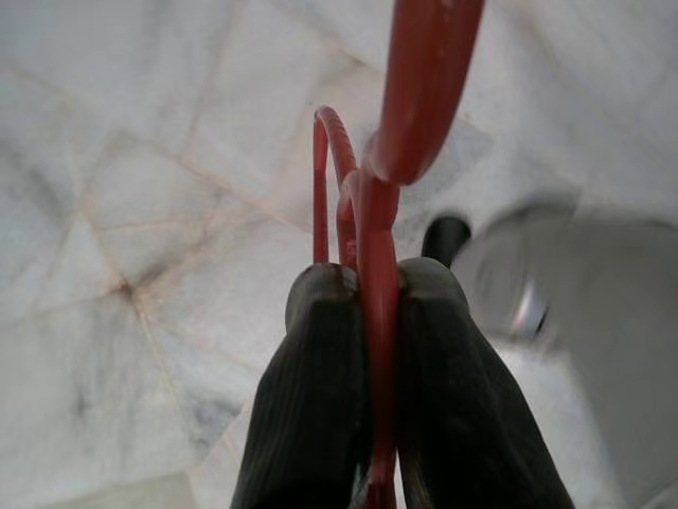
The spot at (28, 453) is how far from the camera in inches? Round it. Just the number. 28
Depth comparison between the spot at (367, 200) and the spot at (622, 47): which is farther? spot at (622, 47)
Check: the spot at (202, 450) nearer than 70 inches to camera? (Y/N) Y
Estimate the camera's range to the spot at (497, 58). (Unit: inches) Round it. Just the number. 23
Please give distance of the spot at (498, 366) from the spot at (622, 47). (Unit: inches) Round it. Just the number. 27
